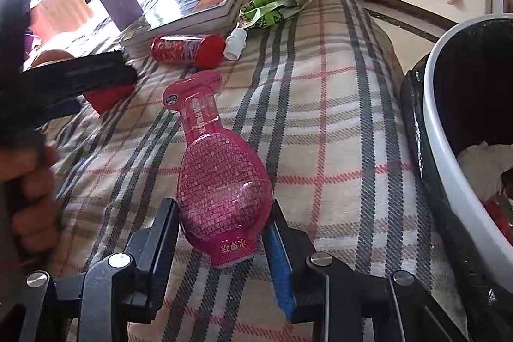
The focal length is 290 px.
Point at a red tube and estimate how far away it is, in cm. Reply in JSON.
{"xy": [188, 49], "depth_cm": 24.8}
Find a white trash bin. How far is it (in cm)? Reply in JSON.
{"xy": [455, 185], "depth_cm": 7.4}
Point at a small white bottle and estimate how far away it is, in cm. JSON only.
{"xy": [237, 42], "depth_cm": 24.2}
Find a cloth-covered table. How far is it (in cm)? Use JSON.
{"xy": [340, 111], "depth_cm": 14.9}
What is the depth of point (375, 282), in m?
0.068
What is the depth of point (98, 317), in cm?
5.3
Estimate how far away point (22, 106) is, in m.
0.139
